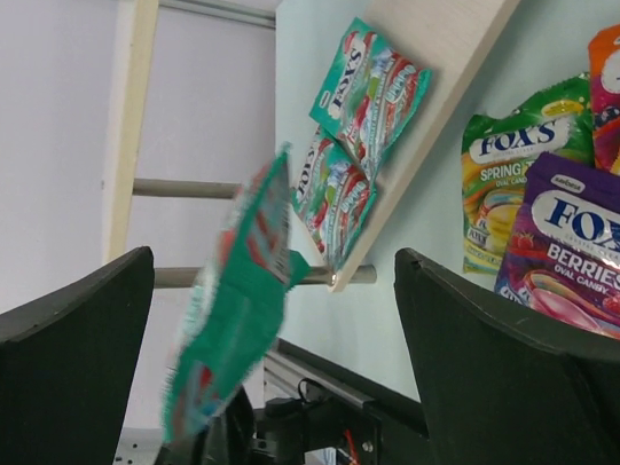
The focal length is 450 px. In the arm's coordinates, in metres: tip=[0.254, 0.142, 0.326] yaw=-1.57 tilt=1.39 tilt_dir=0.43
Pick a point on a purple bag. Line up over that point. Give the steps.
Purple bag: at (575, 241)
Going straight down, the gripper lands: right of the picture
Offset right in the picture ≈ -0.070 m
Offset up in the picture ≈ 0.022 m
Picture right, in the arm's axes = (cos(yaw), sin(yaw)) = (cos(-1.57), sin(-1.57)) = (0.001, -1.000)
Picture up, in the arm's axes = (-sin(yaw), cos(yaw)) = (1.000, 0.001)
Move = offset right × picture right + offset up × picture up = -0.070 × (0.001, -1.000) + 0.022 × (1.000, 0.001) = (0.022, 0.070) m
Goal = tip + move = (0.254, 0.142) + (0.022, 0.070) = (0.276, 0.212) m
Distance to move = √(0.022² + 0.070²) = 0.073 m
Lined up before the move (within 0.02 m)? 0.073 ≥ 0.02, so no
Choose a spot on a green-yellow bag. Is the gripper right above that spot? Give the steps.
Green-yellow bag: at (501, 180)
Going straight down, the gripper lands: right of the picture
Offset right in the picture ≈ -0.141 m
Offset up in the picture ≈ 0.086 m
Picture right, in the arm's axes = (cos(yaw), sin(yaw)) = (cos(-1.57), sin(-1.57)) = (0.001, -1.000)
Picture up, in the arm's axes = (-sin(yaw), cos(yaw)) = (1.000, 0.001)
Move = offset right × picture right + offset up × picture up = -0.141 × (0.001, -1.000) + 0.086 × (1.000, 0.001) = (0.086, 0.141) m
Goal = tip + move = (0.254, 0.142) + (0.086, 0.141) = (0.340, 0.283) m
Distance to move = √(0.086² + 0.141²) = 0.165 m
Lined up (within 0.02 m)? 0.165 ≥ 0.02, so no
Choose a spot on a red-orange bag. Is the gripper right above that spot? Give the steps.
Red-orange bag: at (614, 93)
Going straight down, the gripper lands: right of the picture
Offset right in the picture ≈ -0.031 m
Offset up in the picture ≈ 0.119 m
Picture right, in the arm's axes = (cos(yaw), sin(yaw)) = (cos(-1.57), sin(-1.57)) = (0.001, -1.000)
Picture up, in the arm's axes = (-sin(yaw), cos(yaw)) = (1.000, 0.001)
Move = offset right × picture right + offset up × picture up = -0.031 × (0.001, -1.000) + 0.119 × (1.000, 0.001) = (0.119, 0.031) m
Goal = tip + move = (0.254, 0.142) + (0.119, 0.031) = (0.373, 0.173) m
Distance to move = √(0.119² + 0.031²) = 0.123 m
Lined up (within 0.02 m)? 0.123 ≥ 0.02, so no
